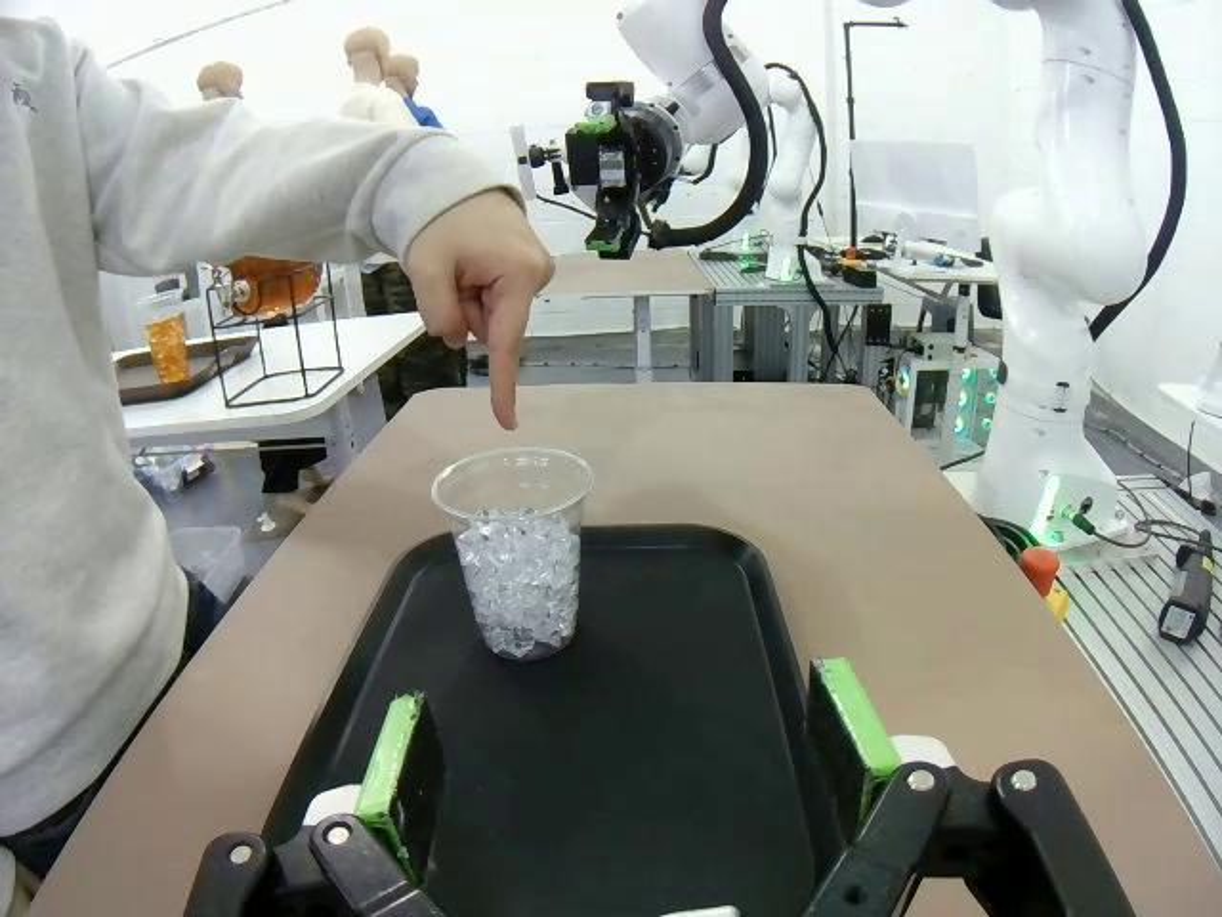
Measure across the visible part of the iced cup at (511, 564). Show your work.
Actual size ≈ 12.7 cm
Endpoints: (511, 449), (511, 658)
Size in pixels = 658 - 449 = 209 px
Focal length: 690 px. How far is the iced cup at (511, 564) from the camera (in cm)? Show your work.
Distance = focal length * actual size / size in pixels = 690 * 12.7 / 209 = 41.9 cm
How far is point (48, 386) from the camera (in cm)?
32.2
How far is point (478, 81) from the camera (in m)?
3.352
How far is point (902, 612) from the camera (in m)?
0.440
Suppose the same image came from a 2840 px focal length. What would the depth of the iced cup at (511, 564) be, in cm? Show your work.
Distance = focal length * actual size / size in pixels = 2840 * 12.7 / 209 = 172.6 cm
